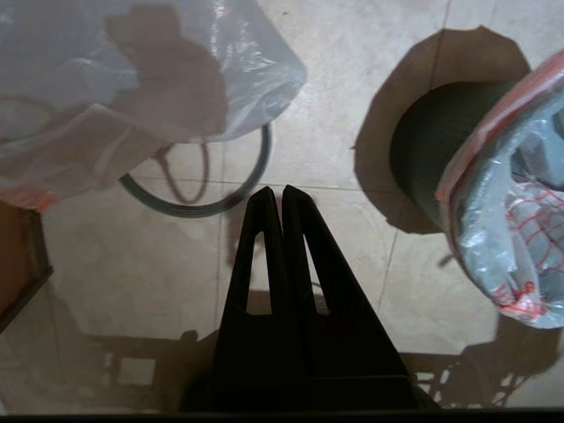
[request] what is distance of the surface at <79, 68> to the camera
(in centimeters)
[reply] I'd say 39.3cm.
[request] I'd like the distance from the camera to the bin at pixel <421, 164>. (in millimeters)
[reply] Roughly 526mm.
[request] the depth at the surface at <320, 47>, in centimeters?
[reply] About 57.5cm from the camera.
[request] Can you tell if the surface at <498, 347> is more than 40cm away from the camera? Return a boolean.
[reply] True
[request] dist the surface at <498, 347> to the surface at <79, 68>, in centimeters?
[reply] Straight line: 92.0cm.
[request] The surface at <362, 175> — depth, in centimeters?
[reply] Its depth is about 66.1cm.
